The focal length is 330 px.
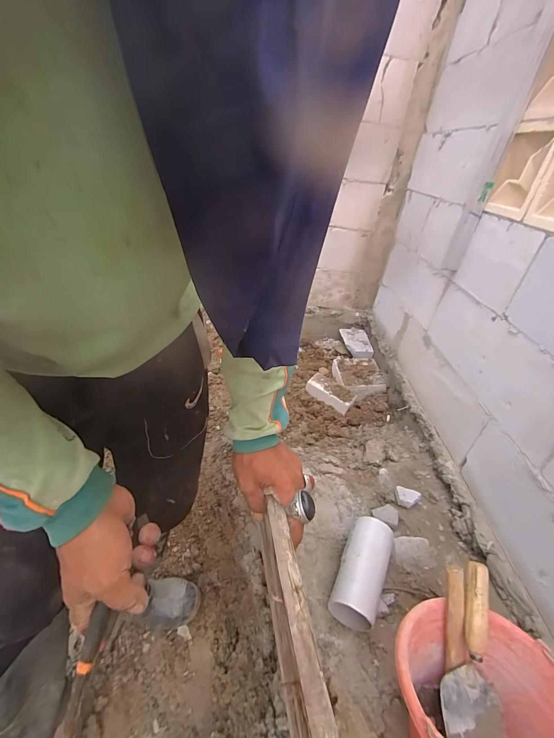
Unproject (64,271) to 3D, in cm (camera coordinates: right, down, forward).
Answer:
(-14.6, -6.7, 22.3)

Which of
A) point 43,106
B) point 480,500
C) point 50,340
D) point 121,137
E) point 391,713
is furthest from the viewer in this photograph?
point 480,500

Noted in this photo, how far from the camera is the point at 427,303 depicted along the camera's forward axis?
115.6 centimetres

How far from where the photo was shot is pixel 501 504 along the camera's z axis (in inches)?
29.27

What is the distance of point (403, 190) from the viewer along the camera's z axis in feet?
4.648

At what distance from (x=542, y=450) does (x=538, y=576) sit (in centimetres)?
24.4

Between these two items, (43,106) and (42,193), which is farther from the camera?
(42,193)

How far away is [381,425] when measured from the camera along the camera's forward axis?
4.338ft

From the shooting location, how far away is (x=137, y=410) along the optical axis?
45.0 centimetres

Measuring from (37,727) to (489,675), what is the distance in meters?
0.737

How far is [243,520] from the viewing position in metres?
0.830

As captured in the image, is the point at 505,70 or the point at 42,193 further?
the point at 505,70

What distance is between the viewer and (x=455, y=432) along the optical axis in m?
0.940

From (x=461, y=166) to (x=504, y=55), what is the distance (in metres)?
0.252

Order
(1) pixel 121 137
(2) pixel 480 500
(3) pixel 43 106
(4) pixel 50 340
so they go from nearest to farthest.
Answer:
(3) pixel 43 106, (1) pixel 121 137, (4) pixel 50 340, (2) pixel 480 500

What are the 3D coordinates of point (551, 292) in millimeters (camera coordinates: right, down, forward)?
(557, -156, 661)

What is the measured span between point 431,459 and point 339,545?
0.428 m

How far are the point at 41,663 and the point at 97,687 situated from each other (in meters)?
0.286

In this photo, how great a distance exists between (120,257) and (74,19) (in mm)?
121

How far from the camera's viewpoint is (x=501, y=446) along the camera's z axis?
76.8 cm

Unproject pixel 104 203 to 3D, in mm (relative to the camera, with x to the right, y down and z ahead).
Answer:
(-105, -101, 198)

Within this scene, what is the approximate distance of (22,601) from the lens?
0.452m

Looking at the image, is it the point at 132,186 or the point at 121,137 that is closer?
the point at 121,137
